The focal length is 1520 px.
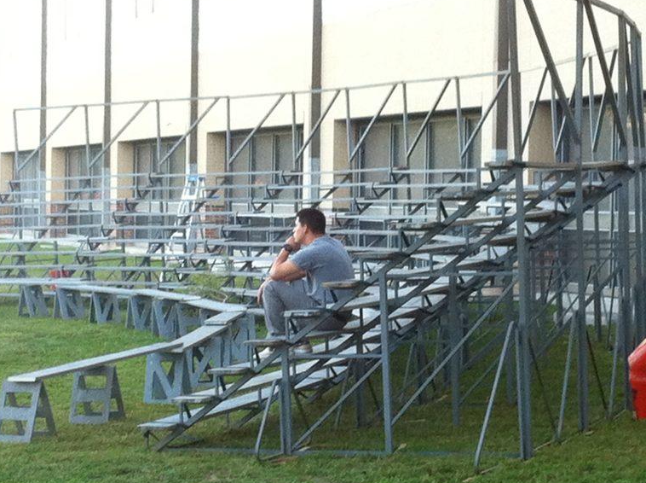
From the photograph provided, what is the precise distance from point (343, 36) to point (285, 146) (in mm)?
3195

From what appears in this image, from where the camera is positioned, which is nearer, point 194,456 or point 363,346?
point 194,456

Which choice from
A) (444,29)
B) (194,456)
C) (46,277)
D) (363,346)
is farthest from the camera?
(46,277)

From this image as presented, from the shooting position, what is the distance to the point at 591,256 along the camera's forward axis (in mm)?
16063

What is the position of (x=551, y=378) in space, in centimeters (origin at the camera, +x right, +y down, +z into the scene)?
(222, 133, 1479)

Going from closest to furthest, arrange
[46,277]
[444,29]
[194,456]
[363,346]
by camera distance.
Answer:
[194,456], [363,346], [444,29], [46,277]

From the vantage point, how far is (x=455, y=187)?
17.4 m

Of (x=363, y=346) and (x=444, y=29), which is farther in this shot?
(x=444, y=29)

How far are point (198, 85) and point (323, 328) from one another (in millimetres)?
20506

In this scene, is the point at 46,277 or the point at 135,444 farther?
the point at 46,277

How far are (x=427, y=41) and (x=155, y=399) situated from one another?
1141 centimetres

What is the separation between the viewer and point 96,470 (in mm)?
10095

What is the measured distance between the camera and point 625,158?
12.1 metres

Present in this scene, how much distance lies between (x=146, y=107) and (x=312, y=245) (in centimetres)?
2183

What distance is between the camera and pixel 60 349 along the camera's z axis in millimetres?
18285

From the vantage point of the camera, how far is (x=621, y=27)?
39.9 feet

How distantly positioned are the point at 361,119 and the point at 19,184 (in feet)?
27.6

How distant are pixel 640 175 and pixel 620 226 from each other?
800 millimetres

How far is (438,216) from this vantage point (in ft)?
38.4

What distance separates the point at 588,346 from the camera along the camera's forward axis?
1222 cm

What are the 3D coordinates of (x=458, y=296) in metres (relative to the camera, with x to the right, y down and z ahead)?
(1.17, 0.48, 13.16)

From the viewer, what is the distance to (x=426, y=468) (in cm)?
991

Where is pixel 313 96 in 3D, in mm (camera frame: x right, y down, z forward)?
(-173, -2551, 26797)
